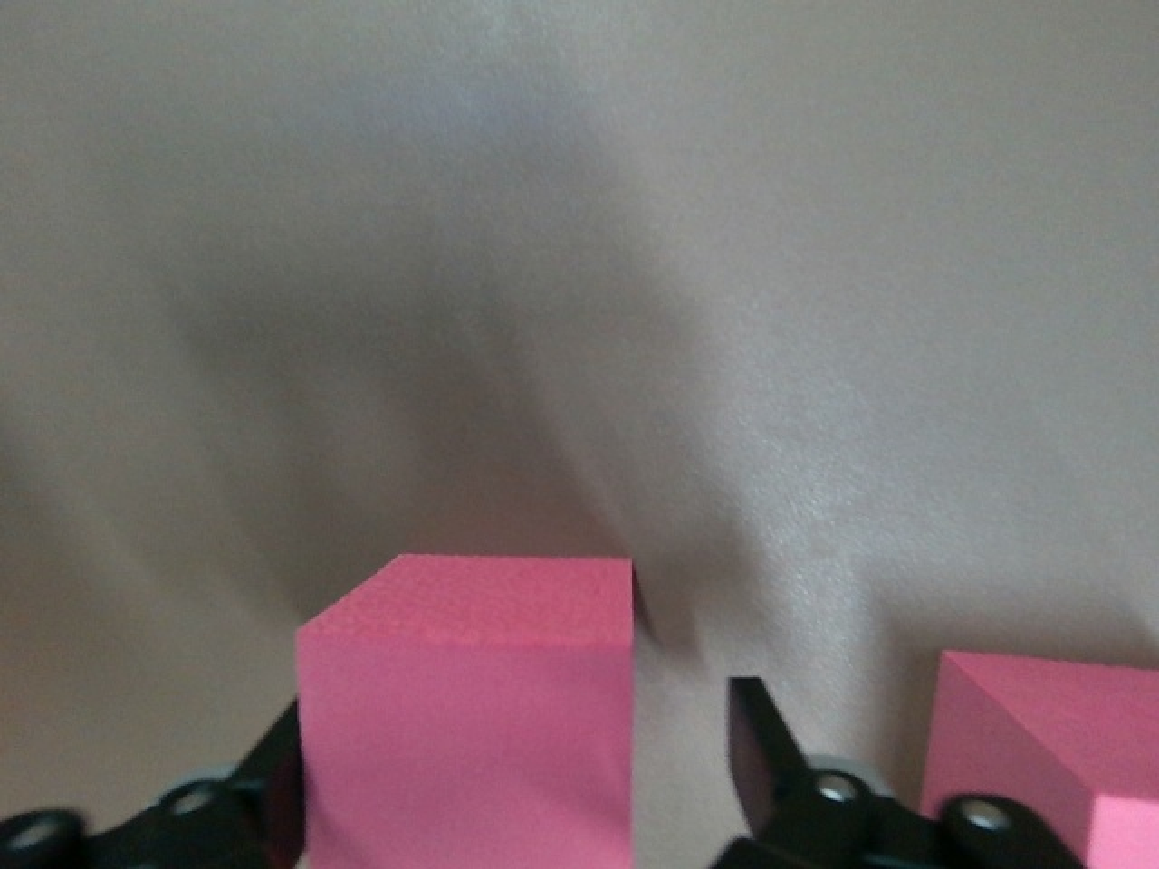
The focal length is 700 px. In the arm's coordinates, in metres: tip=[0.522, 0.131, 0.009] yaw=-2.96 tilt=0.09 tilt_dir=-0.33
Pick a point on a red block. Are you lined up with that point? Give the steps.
Red block: pixel (468, 717)
Going straight down, the gripper lands at: (537, 692)
Error right in the picture ≈ -0.005 m
Error up in the picture ≈ 0.016 m (measured in the arm's xy plane; from this camera angle, the point appears below the landing spot)
Picture right, in the arm's axes = (cos(yaw), sin(yaw)) = (cos(-2.96), sin(-2.96)) = (-0.984, -0.181)
Picture up, in the arm's axes = (-sin(yaw), cos(yaw)) = (0.181, -0.984)
Move = error right × picture right + error up × picture up = -0.005 × (-0.984, -0.181) + 0.016 × (0.181, -0.984) = (0.008, -0.015) m
Target = tip + move = (0.522, 0.131) + (0.008, -0.015) = (0.530, 0.116) m
Distance to move = √(0.008² + (-0.015)²) = 0.017 m
Lined up (within 0.02 m)? 0.017 < 0.02, so yes
